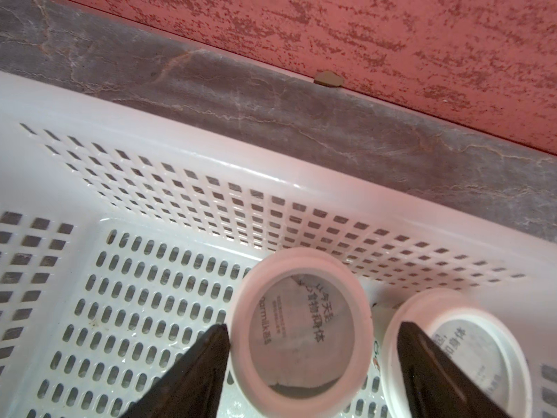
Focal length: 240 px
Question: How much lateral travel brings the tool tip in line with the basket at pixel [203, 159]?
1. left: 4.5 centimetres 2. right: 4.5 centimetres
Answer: 1. left: 4.5 centimetres

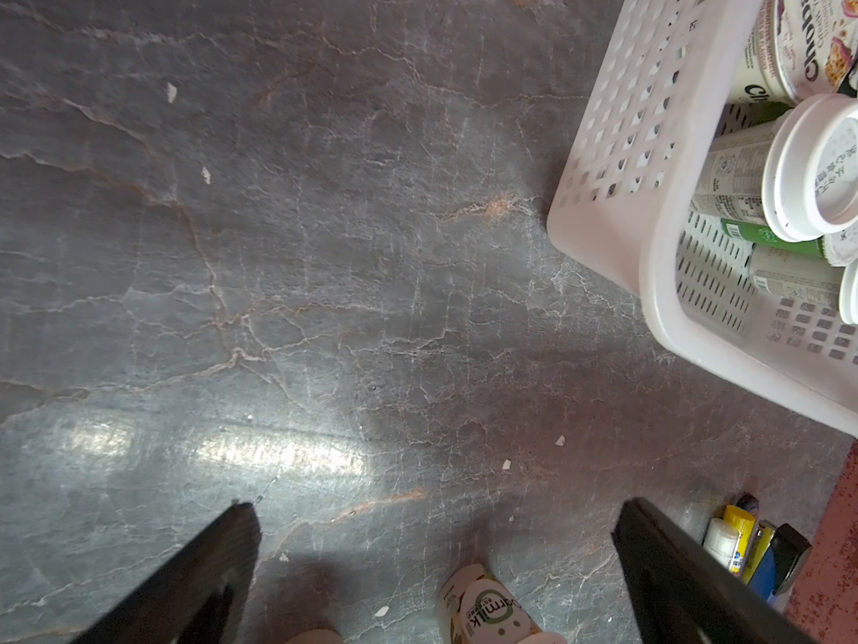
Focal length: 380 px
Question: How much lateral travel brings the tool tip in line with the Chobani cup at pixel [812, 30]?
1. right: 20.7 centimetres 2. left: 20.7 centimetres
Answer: 1. right: 20.7 centimetres

